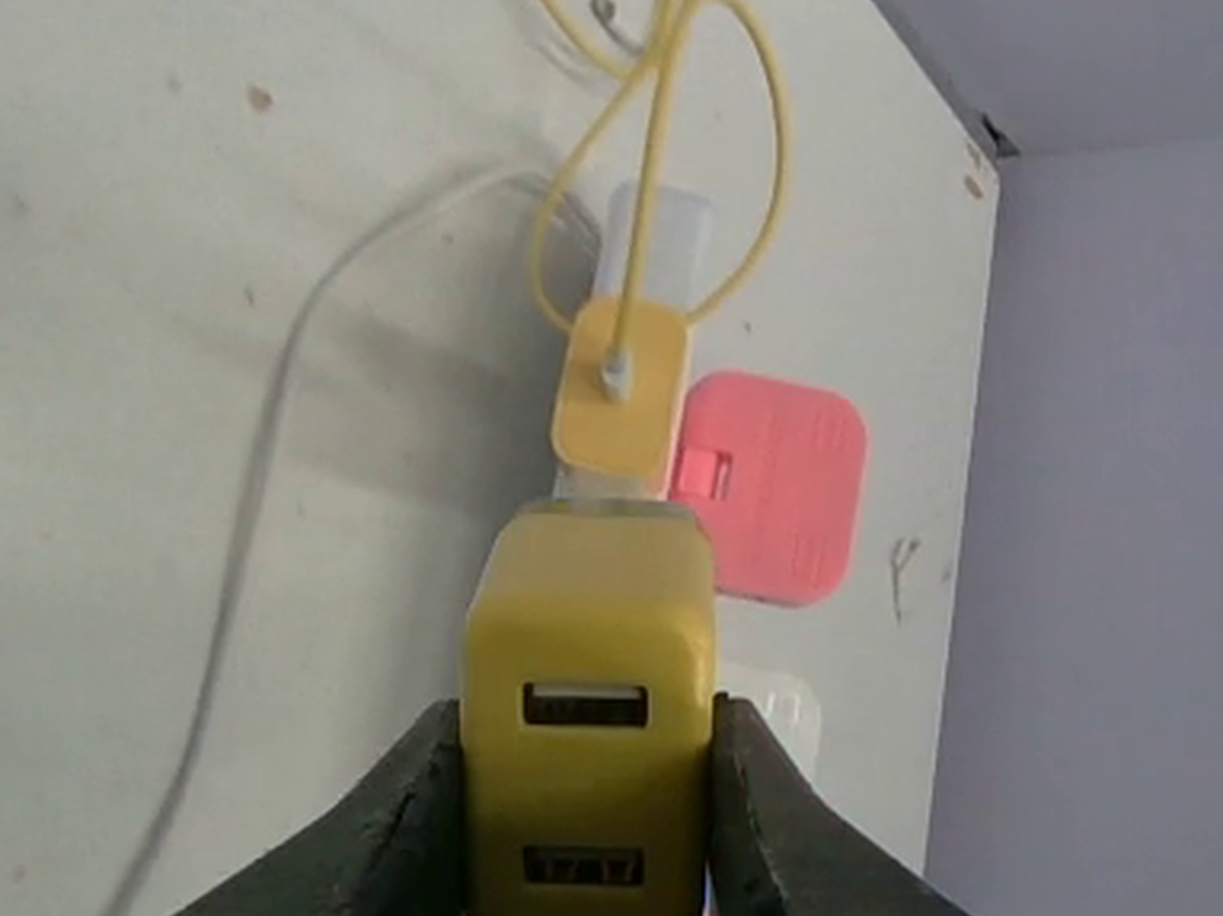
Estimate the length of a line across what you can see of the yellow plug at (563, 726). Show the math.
True span: about 2.4 cm
Edge pixels: (461, 726), (710, 726)
Span in the image = 710 - 461 = 249 px
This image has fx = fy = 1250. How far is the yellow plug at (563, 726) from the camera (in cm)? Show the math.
Depth = focal length * true span / span in the image = 1250 * 2.4 / 249 = 12.0 cm
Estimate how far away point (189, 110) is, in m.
0.280
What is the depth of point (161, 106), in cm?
27.4
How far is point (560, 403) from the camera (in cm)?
29.7
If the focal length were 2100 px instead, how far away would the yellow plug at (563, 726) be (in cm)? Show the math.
Depth = focal length * true span / span in the image = 2100 * 2.4 / 249 = 20.2 cm
